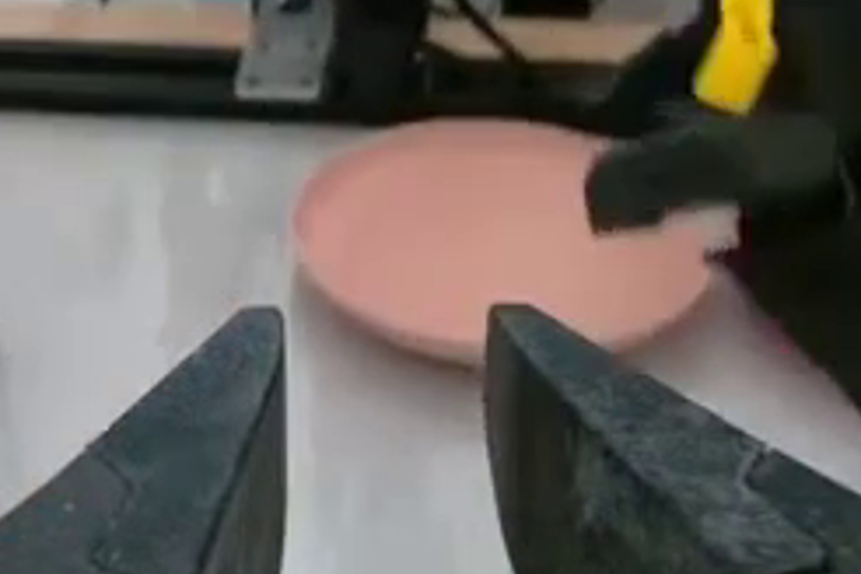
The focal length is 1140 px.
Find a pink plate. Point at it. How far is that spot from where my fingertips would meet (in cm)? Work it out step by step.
Where the fingertips would meet: pixel (391, 376), depth ≈ 11.0 cm
Pink plate: pixel (442, 232), depth ≈ 55.7 cm
Forward = object depth - fingertip depth = 55.7 - 11.0 = 44.7 cm
Right of the fingertips ≈ 6.6 cm
Down from the fingertips ≈ 0.8 cm
Straight-line distance = √(forward² + right² + down²) = √(44.7² + 6.6² + 0.8²) = 45.2 cm
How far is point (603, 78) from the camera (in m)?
0.691
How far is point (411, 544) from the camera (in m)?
0.396
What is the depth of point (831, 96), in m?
0.293
